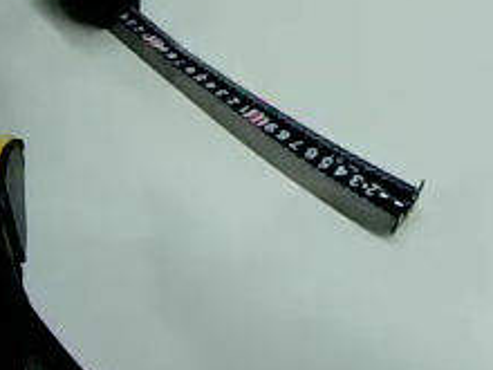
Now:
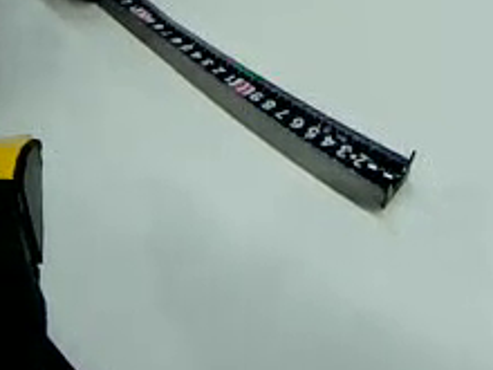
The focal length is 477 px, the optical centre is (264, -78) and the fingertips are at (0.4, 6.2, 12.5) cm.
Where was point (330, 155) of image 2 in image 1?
[343, 184]
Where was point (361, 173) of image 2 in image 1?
[373, 202]
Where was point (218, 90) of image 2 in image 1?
[233, 120]
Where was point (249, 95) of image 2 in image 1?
[264, 125]
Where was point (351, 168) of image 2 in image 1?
[363, 197]
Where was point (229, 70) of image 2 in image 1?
[243, 101]
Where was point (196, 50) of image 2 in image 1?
[209, 80]
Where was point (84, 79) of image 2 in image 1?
[94, 102]
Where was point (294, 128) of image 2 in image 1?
[308, 158]
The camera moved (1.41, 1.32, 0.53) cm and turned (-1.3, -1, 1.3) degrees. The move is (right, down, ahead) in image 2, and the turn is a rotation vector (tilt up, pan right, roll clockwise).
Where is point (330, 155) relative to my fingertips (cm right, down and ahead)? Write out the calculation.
In image 1: (343, 184)
Lens distortion: too large to triangulate
Estimated depth ≈ 20.7 cm
Right of the camera ≈ 3.1 cm
Down from the camera ≈ 11.1 cm
From the fingertips = (right, down, depth) - fingertips = (3.1, 11.1, 20.7) - (0.4, 6.2, 12.5) = (2.7, 4.9, 8.2) cm
Is that point where the fingertips would close? no
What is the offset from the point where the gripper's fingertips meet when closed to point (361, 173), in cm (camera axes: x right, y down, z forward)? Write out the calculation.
In image 1: (373, 202)
Lens distortion: too large to triangulate
Estimated depth ≈ 19.4 cm
Right of the camera ≈ 4.5 cm
Down from the camera ≈ 11.5 cm
From the fingertips = (right, down, depth) - fingertips = (4.5, 11.5, 19.4) - (0.4, 6.2, 12.5) = (4.1, 5.3, 6.9) cm
Is that point where the fingertips would close? no
